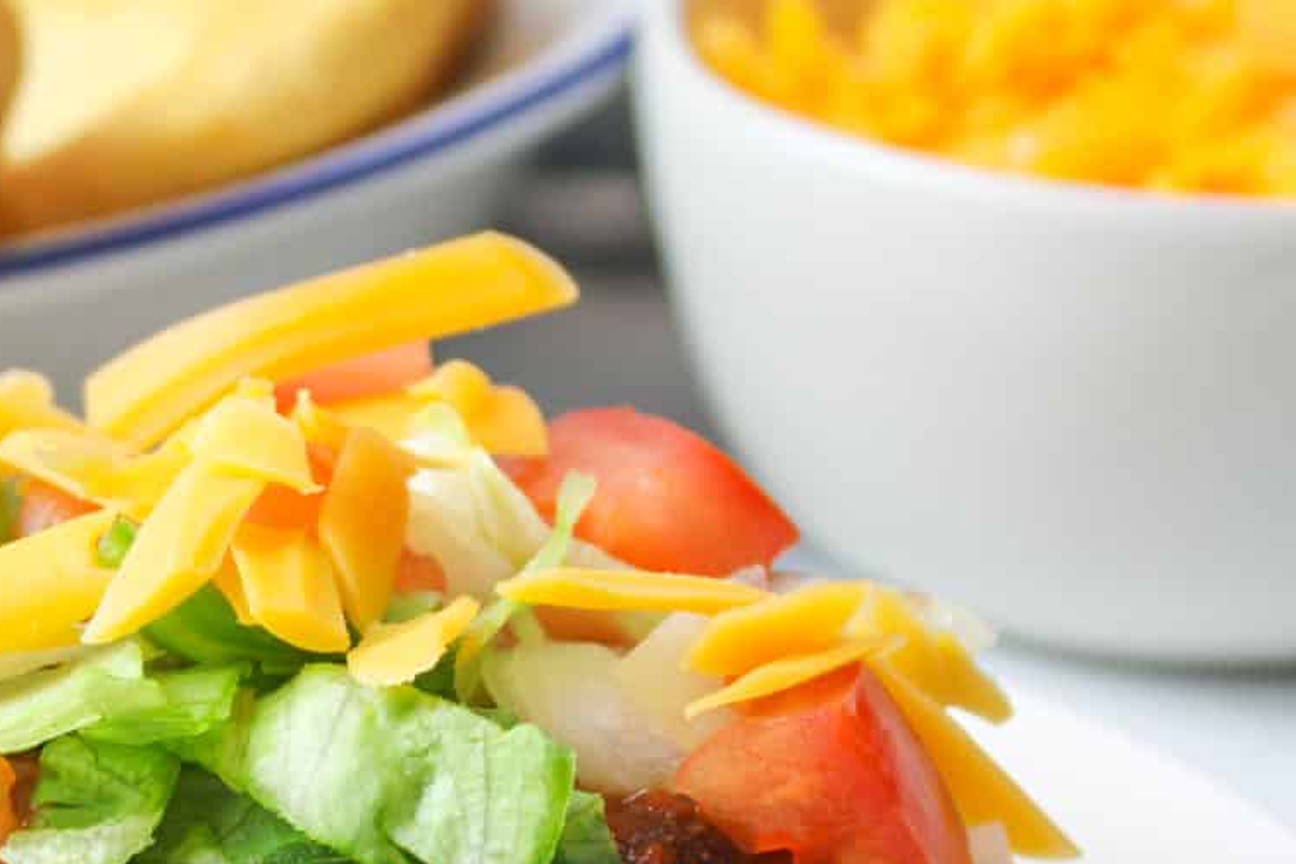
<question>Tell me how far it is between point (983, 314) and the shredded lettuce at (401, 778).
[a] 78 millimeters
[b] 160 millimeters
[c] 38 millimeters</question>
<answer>b</answer>
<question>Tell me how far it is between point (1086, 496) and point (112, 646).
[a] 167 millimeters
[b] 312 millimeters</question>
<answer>a</answer>
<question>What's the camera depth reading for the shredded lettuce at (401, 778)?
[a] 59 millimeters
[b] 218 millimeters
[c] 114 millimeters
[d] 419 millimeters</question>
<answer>d</answer>
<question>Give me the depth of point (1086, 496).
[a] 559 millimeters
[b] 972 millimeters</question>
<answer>a</answer>
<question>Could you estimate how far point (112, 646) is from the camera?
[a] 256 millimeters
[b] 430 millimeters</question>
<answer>b</answer>
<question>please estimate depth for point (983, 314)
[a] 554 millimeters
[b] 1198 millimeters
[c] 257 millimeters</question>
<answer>a</answer>
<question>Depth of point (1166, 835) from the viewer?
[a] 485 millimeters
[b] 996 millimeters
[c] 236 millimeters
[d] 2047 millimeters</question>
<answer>a</answer>
